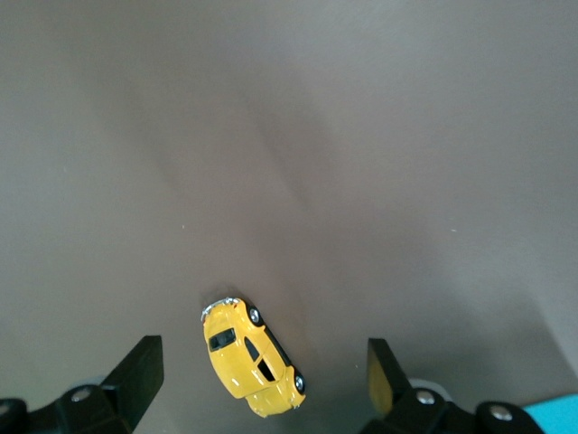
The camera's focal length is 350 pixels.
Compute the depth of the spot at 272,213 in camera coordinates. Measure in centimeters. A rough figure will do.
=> 26 cm.
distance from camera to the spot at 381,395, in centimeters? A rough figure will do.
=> 12 cm.
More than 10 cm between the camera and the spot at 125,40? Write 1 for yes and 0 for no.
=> 1
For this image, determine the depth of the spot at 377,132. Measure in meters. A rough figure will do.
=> 0.23 m.
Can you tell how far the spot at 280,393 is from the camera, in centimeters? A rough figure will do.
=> 27 cm.
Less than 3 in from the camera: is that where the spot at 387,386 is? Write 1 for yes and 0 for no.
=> 0
